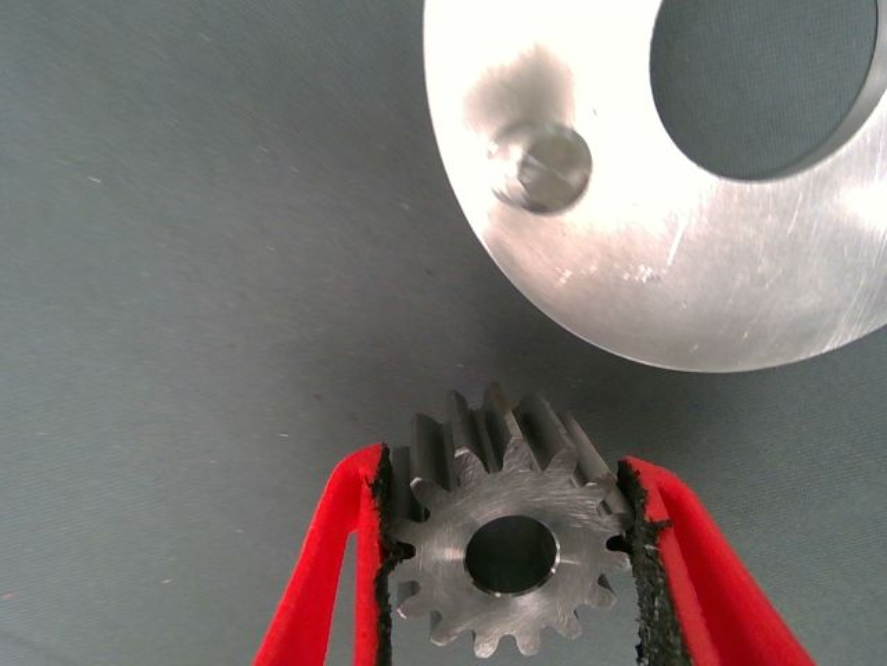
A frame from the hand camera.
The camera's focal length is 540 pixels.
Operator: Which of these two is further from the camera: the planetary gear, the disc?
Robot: disc
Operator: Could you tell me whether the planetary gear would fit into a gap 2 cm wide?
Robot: no
